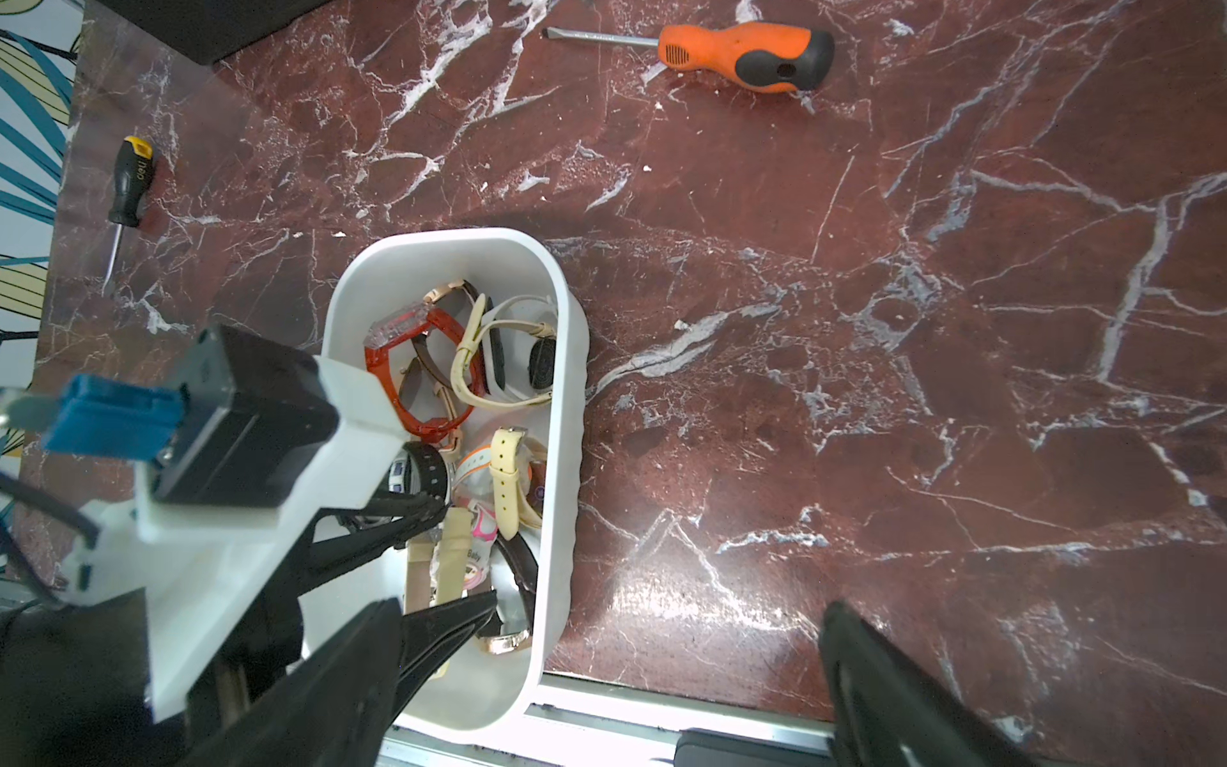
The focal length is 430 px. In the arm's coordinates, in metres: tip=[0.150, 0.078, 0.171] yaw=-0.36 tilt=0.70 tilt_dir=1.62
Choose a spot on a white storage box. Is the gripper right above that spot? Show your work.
White storage box: pixel (381, 275)
Going straight down, the gripper lands at: (693, 520)
Offset right in the picture ≈ -0.183 m
Offset up in the picture ≈ 0.137 m
Picture right, in the arm's axes = (cos(yaw), sin(yaw)) = (cos(-0.36), sin(-0.36)) = (0.936, -0.352)
Picture up, in the arm's axes = (-sin(yaw), cos(yaw)) = (0.352, 0.936)
Move = offset right × picture right + offset up × picture up = -0.183 × (0.936, -0.352) + 0.137 × (0.352, 0.936) = (-0.123, 0.193) m
Goal = tip + move = (0.150, 0.078) + (-0.123, 0.193) = (0.027, 0.271) m
Length of the move = √((-0.123)² + 0.193²) = 0.229 m
Lined up (within 0.02 m)? 0.229 ≥ 0.02, so no
